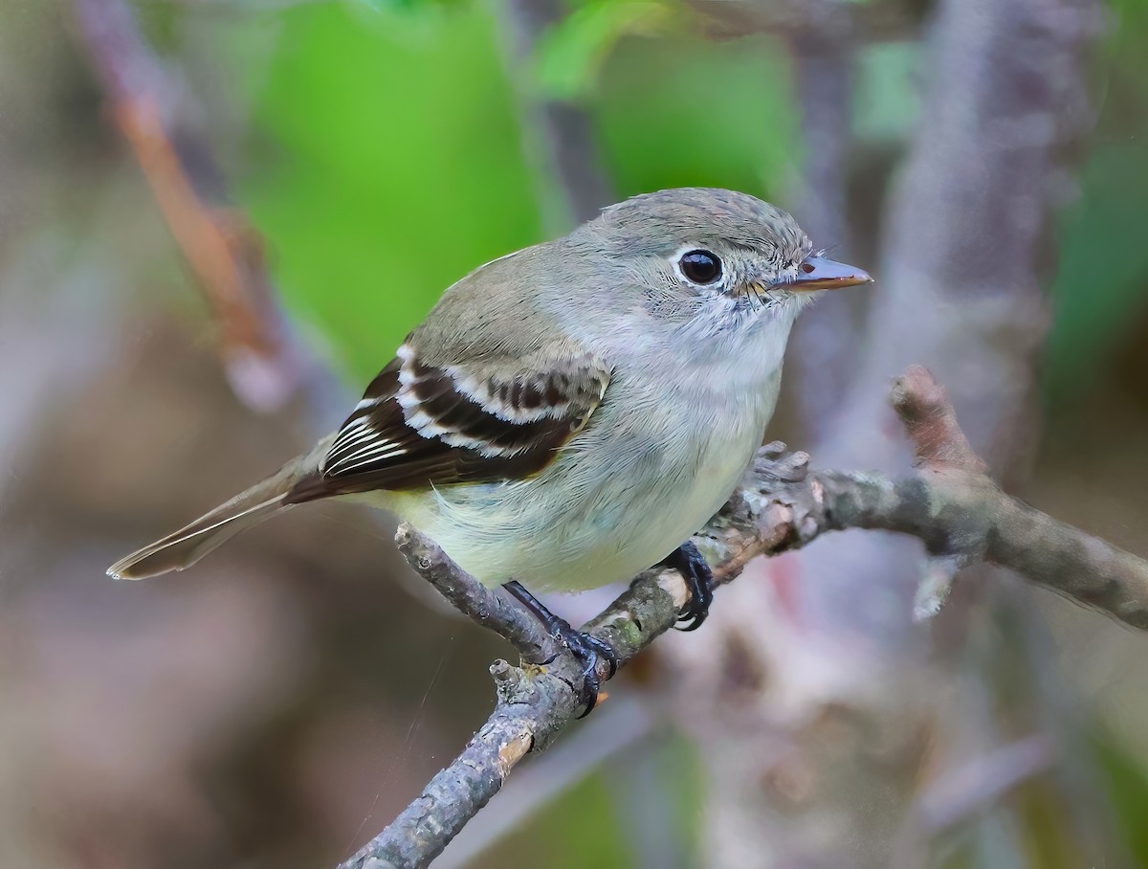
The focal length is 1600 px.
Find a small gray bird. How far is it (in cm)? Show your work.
Position in the image: (567, 407)
Endpoints: (131, 579), (837, 263)
Apparent size = sqrt((837 - 131)^2 + (579 - 263)^2) = 773 px
Actual size: about 11.9 cm
Depth = focal length * actual size / apparent size = 1600 * 11.9 / 773 = 24.6 cm
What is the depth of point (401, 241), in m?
0.300
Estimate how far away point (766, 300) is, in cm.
24.2
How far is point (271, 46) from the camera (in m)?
0.304
